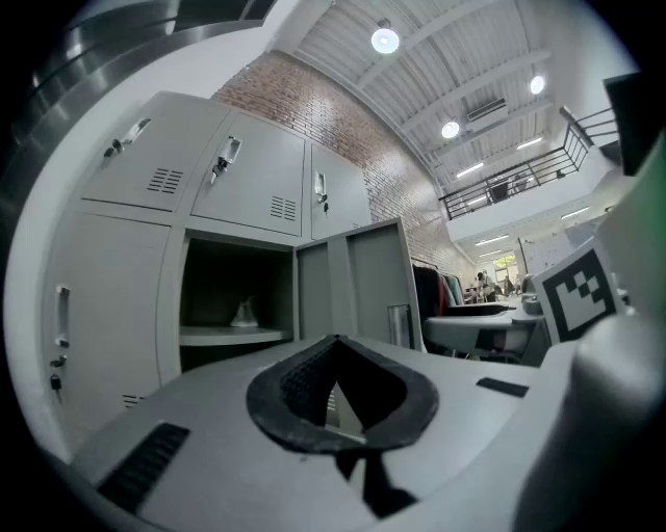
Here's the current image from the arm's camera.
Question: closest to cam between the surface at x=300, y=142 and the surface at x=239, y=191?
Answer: surface at x=239, y=191

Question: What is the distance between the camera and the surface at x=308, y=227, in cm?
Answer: 42

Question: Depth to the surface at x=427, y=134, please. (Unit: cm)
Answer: 315

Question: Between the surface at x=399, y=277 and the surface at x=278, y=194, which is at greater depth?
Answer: surface at x=278, y=194

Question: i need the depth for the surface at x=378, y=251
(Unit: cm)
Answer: 28

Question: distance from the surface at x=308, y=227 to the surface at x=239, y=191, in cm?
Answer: 19

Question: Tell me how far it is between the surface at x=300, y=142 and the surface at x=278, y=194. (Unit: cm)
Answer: 27

